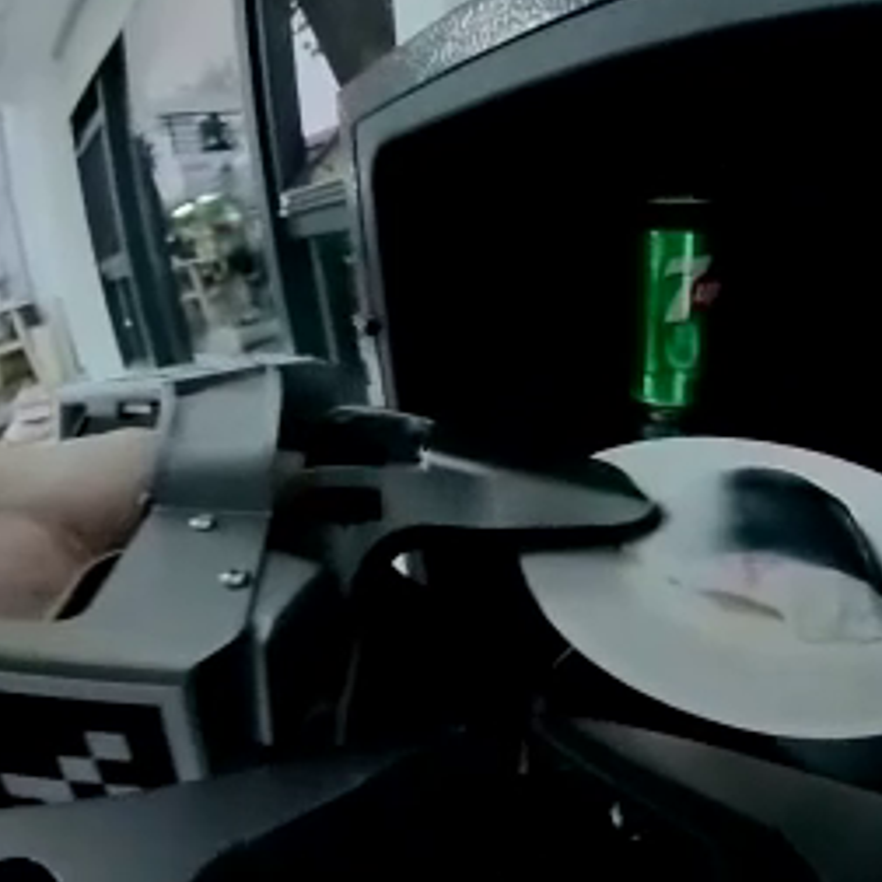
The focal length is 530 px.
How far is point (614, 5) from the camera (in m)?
0.091
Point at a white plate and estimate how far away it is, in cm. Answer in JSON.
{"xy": [680, 649], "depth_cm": 12.3}
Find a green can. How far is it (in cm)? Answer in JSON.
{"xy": [680, 250], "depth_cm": 24.7}
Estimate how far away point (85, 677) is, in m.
0.062
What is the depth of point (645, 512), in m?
0.161
